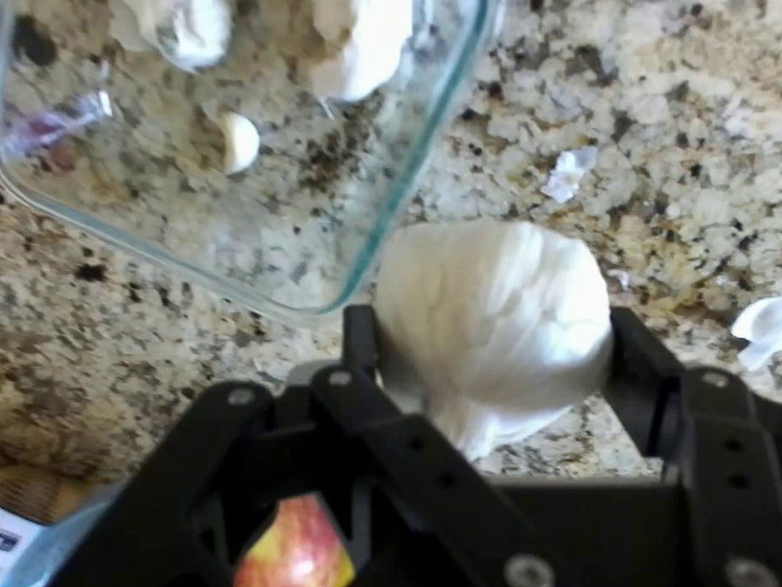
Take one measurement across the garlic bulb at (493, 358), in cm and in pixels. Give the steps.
Actual size ~ 5.2 cm
Edges: (484, 218), (500, 446)
Apparent size = sqrt((500 - 484)**2 + (446 - 218)**2) = 229 px
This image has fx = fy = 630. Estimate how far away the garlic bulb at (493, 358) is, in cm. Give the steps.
Depth = focal length * actual size / apparent size = 630 * 5.2 / 229 = 14.3 cm
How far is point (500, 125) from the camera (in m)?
0.28
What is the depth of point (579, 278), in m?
0.14
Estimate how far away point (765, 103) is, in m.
0.26
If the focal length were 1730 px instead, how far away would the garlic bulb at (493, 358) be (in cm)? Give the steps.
Depth = focal length * actual size / apparent size = 1730 * 5.2 / 229 = 39.3 cm
